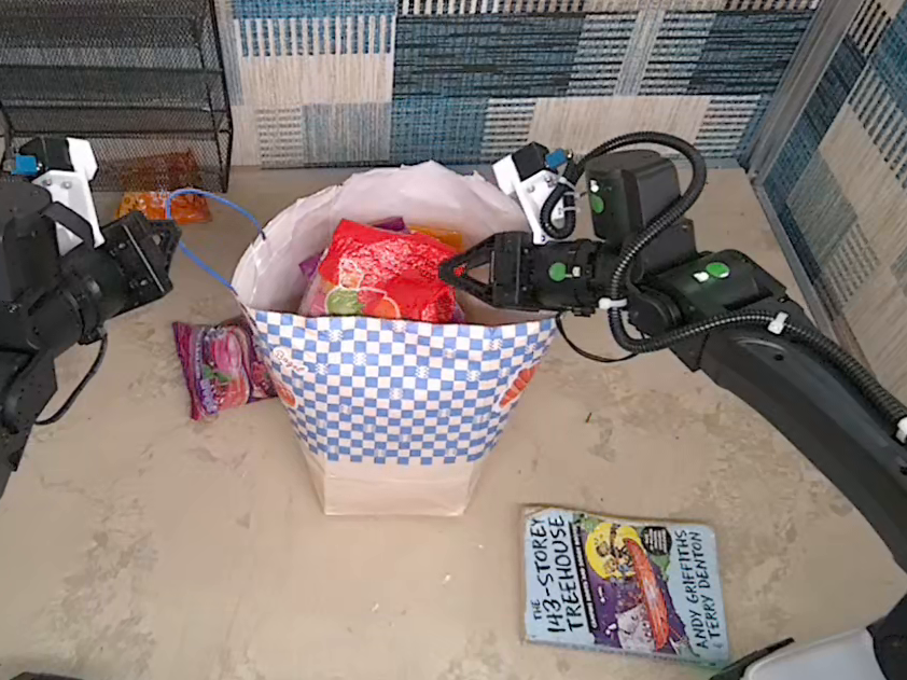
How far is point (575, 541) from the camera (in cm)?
85.4
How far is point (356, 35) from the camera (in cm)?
110.6
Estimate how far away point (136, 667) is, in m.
0.80
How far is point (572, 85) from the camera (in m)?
1.18
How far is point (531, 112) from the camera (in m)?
1.22
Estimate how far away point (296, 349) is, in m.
0.75
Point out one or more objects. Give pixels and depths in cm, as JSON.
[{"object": "purple Fox's candy bag", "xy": [224, 370], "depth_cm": 98.2}, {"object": "orange snack bag", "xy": [181, 207], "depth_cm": 117.0}, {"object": "treehouse children's book", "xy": [594, 579], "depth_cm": 83.1}, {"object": "black wire shelf rack", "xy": [117, 52], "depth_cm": 111.7}]
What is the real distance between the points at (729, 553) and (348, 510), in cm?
41.1
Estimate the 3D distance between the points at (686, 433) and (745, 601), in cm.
19.1
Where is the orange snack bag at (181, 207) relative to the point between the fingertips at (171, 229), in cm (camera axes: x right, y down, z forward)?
-7.8, -4.3, 45.9
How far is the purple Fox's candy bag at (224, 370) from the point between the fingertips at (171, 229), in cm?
31.6
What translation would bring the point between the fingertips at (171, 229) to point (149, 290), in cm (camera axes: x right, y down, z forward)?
0.3, 4.9, -9.9
